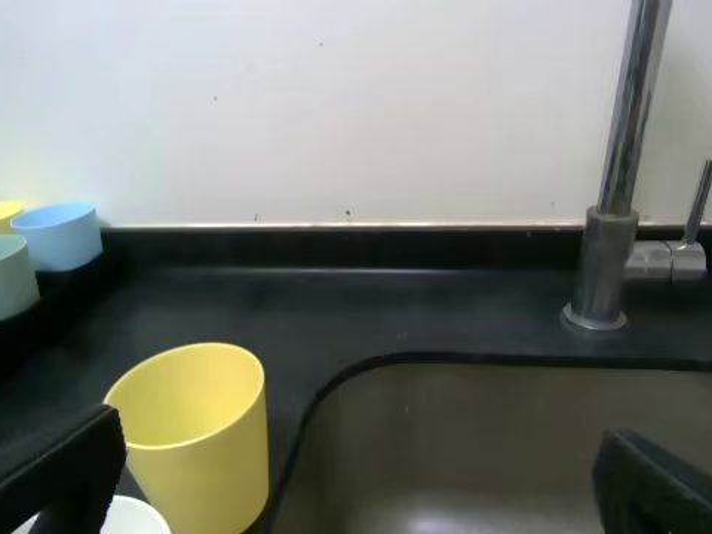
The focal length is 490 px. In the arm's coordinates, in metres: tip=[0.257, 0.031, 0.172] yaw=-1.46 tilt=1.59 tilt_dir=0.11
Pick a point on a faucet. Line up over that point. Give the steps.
Faucet: at (623, 178)
Spot straight below the gripper: below the image
Gap right in the image ~ 0.178 m
Gap up in the image ~ 0.266 m
Image right, in the arm's axes = (cos(yaw), sin(yaw)) = (cos(-1.46), sin(-1.46)) = (0.111, -0.994)
Image up, in the arm's axes = (-sin(yaw), cos(yaw)) = (0.994, 0.111)
Move = gap right * image right + gap up * image up = 0.178 * (0.111, -0.994) + 0.266 * (0.994, 0.111) = (0.284, -0.147) m
Goal = tip + move = (0.257, 0.031) + (0.284, -0.147) = (0.541, -0.116) m
Length of the move = sqrt(0.284**2 + (-0.147)**2) = 0.320 m
Lined up already (within 0.02 m)? 0.320 >= 0.02, so no
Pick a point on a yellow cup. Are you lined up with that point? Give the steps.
Yellow cup: at (190, 423)
Spot straight below the gripper: below the image
Gap right in the image ~ -0.107 m
Gap up in the image ~ 0.127 m
Image right, in the arm's axes = (cos(yaw), sin(yaw)) = (cos(-1.46), sin(-1.46)) = (0.111, -0.994)
Image up, in the arm's axes = (-sin(yaw), cos(yaw)) = (0.994, 0.111)
Move = gap right * image right + gap up * image up = -0.107 * (0.111, -0.994) + 0.127 * (0.994, 0.111) = (0.114, 0.120) m
Goal = tip + move = (0.257, 0.031) + (0.114, 0.120) = (0.371, 0.151) m
Length of the move = sqrt(0.114**2 + 0.120**2) = 0.166 m
Lined up (within 0.02 m)? 0.166 >= 0.02, so no
